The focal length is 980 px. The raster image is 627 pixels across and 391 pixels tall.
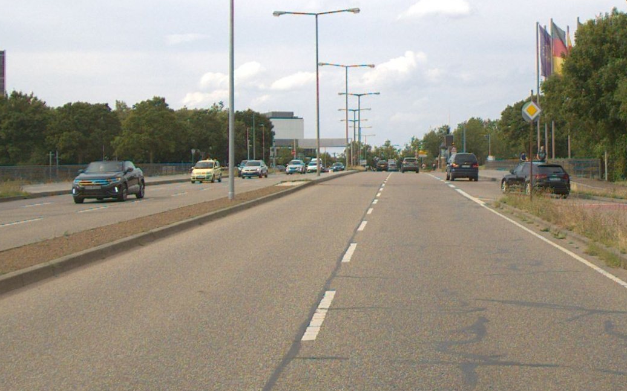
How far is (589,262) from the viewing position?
14110 millimetres

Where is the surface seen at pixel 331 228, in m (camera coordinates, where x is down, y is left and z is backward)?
(0.66, -0.39, -20.65)

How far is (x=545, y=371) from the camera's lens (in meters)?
7.10

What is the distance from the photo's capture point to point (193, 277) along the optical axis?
12.6 meters

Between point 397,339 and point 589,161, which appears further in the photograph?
point 589,161

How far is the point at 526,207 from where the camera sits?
24940 millimetres

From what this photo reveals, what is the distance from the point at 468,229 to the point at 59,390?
46.0 feet

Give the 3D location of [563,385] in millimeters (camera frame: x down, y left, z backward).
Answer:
(1253, -1719, -6650)

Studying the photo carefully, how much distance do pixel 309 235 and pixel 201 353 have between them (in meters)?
11.1

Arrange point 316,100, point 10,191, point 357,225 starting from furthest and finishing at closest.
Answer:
point 316,100
point 10,191
point 357,225

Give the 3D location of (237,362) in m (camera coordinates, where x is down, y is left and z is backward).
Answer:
(1.19, 0.56, -7.52)

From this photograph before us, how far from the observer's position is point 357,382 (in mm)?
6923

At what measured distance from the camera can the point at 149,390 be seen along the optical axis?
22.1 ft

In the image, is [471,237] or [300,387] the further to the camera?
[471,237]

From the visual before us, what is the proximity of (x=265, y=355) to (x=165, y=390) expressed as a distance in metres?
1.22

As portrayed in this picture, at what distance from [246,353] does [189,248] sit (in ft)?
28.1

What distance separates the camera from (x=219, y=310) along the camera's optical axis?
9.92 metres

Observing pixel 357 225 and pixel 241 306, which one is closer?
pixel 241 306

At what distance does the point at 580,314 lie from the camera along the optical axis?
9.53 m

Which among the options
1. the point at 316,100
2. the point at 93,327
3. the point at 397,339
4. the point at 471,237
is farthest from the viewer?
the point at 316,100

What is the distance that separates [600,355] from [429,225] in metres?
13.5

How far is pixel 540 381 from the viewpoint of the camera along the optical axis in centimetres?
670

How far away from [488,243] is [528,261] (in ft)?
9.48
